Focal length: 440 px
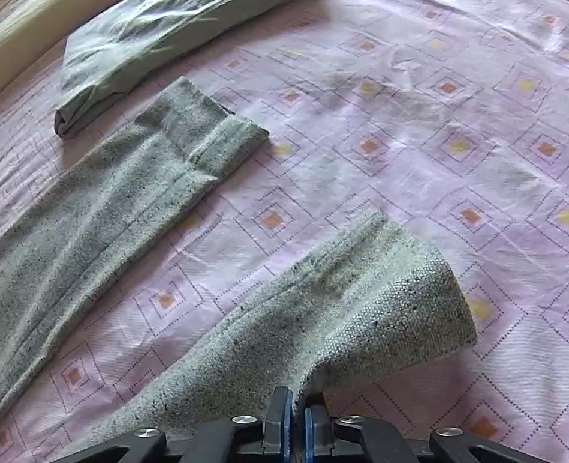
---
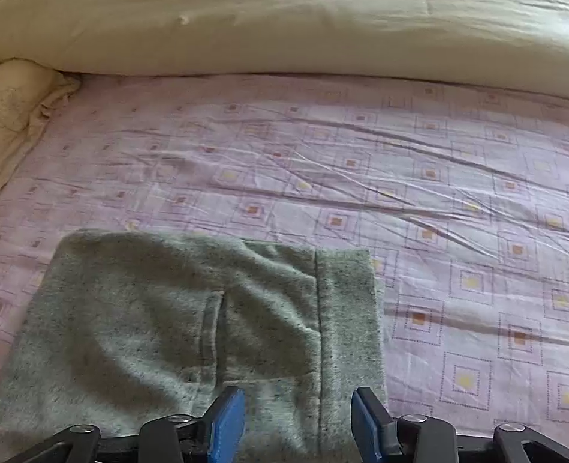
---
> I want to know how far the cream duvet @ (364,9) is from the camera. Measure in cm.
56.6 cm.
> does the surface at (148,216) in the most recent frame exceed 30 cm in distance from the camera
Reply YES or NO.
YES.
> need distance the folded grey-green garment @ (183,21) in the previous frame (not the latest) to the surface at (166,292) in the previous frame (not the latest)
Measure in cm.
30.0 cm.
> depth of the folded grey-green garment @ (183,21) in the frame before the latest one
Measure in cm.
41.9 cm.
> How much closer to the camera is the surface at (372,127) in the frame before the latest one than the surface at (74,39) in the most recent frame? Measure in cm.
33.0 cm.
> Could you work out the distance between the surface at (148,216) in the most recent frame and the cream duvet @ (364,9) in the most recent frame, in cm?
40.7 cm.
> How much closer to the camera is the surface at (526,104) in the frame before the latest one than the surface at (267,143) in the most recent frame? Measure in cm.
22.1 cm.
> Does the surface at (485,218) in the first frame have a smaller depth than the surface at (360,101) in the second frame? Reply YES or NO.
YES.
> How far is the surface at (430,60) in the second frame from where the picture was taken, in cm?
52.9 cm.
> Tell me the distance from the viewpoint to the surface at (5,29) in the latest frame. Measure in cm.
65.7 cm.
